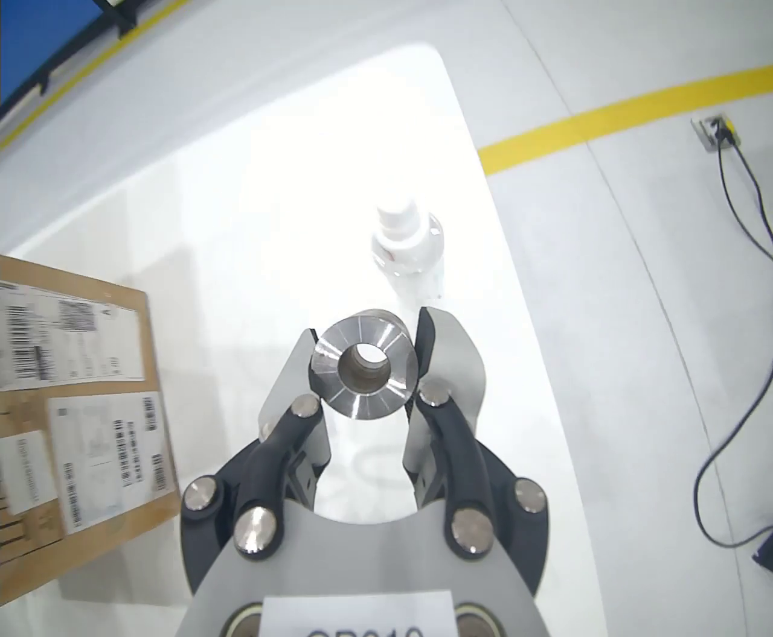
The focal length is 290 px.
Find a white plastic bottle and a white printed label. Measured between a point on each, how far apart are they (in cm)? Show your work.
White plastic bottle: at (407, 240), depth: about 13.4 cm
White printed label: at (356, 613), depth: about 4.9 cm
Gap in the image plane: about 8.9 cm
Depth gap = 13.4 - 4.9 = 8.5 cm
Straight-line distance = sqrt(gap in the image plane^2 + depth gap^2) = sqrt(8.9^2 + 8.5^2) = 12.3 cm
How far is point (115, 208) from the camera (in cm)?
33.4
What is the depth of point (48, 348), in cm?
20.0
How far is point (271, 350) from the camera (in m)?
0.268
